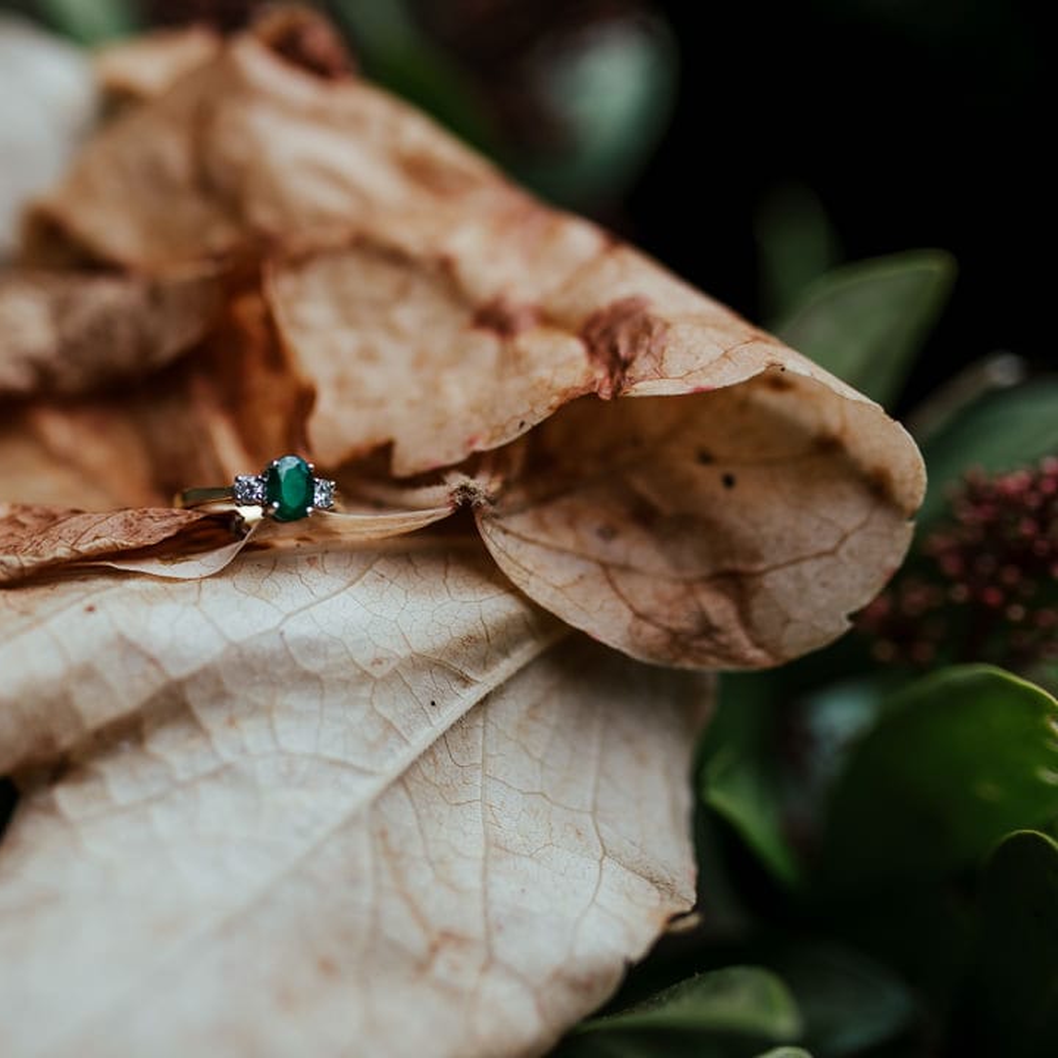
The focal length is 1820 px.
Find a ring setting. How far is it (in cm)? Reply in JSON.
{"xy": [272, 491], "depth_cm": 21.3}
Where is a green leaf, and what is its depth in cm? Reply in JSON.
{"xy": [713, 1007], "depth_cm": 18.0}
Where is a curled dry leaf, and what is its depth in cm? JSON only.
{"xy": [516, 356], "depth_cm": 22.3}
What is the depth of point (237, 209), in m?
0.261
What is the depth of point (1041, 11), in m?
0.285
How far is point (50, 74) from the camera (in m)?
0.306
